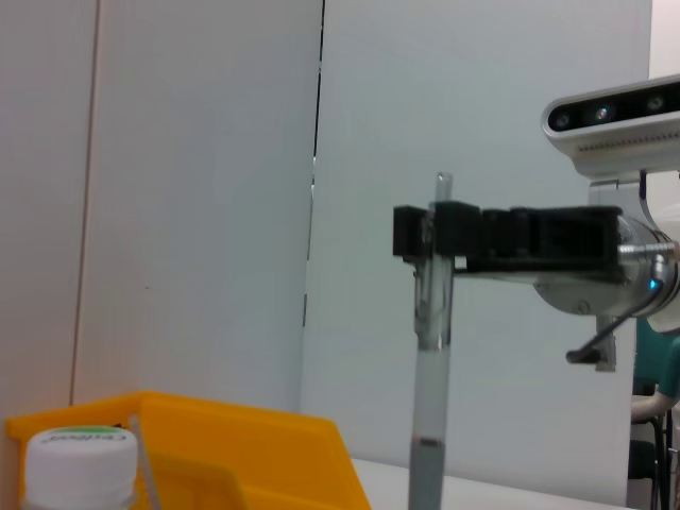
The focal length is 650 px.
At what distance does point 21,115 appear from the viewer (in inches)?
17.53

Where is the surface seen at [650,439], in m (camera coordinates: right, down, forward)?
(1.052, 0.602, 2.163)

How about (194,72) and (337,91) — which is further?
(337,91)

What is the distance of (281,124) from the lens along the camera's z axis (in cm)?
79.0

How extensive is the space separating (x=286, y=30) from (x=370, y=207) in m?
0.24

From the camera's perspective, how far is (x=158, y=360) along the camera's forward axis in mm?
591

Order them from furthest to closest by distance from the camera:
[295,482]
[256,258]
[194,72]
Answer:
[256,258], [194,72], [295,482]

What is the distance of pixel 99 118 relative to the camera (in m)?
0.51

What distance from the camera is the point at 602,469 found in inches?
28.82

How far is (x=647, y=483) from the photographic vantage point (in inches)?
83.64

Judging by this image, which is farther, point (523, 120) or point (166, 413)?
point (523, 120)

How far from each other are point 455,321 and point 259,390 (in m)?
0.25

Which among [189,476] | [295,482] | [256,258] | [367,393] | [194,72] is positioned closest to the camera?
[189,476]

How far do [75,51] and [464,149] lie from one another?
480 millimetres

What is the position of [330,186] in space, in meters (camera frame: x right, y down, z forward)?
(-0.003, -0.096, 0.870)

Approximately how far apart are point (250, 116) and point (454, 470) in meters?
0.48

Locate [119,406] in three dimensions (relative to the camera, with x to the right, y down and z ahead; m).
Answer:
(-0.174, 0.122, 0.532)

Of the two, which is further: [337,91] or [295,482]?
[337,91]

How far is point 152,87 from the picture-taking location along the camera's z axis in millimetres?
568

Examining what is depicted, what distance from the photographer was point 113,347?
535 millimetres

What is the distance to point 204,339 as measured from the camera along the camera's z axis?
65.7 centimetres

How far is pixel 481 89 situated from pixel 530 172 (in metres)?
0.12

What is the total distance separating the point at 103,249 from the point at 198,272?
0.13m
